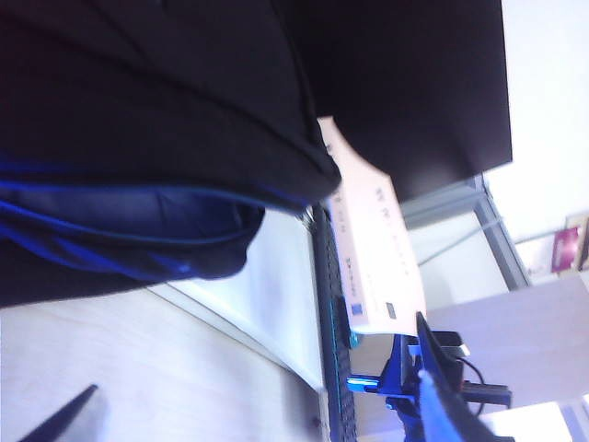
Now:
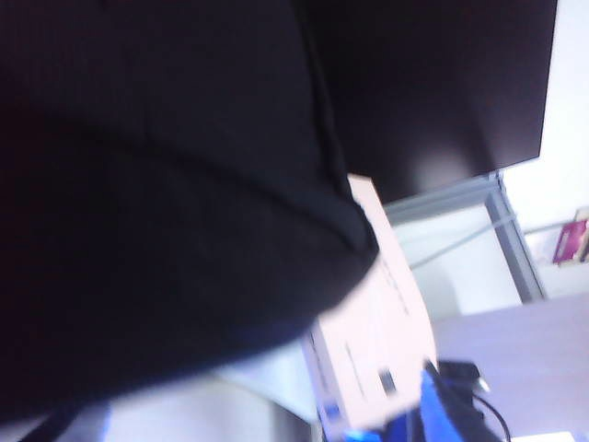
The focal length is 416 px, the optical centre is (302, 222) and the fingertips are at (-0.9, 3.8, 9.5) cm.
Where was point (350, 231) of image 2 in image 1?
[320, 162]
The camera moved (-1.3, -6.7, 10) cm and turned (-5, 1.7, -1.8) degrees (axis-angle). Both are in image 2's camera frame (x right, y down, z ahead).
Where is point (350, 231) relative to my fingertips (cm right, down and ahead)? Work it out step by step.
Same point in image 1: (320, 162)
Lens distortion: small
With the camera's turn undone = (320, 162) rotated by (5, -1.7, 1.8) degrees = (310, 125)
Shift in y = 125 − 231 = -106 px
Pixels from centre = 125 − 222 = -97 px
Depth = (focal length × move down − pixels from centre × move ahead) ÷ shift = (416 × (-6.7) − (-97) × 10) ÷ (-106) = (-2787.2 − (-970)) ÷ (-106) = -1817.2 ÷ (-106) = 17.1 cm
Right of the camera = (x − centre x) × depth ÷ focal length = (350 − 302) × 17.1 ÷ 416 = 2.0 cm
Down from the camera = (y − centre y) × depth ÷ focal length = (231 − 222) × 17.1 ÷ 416 = 0.4 cm
Offset = (right, down, depth) − fingertips = (2.0, 0.4, 17.1) − (-0.9, 3.8, 9.5) = (2.9, -3.4, 7.6) cm
Between the fingers? no
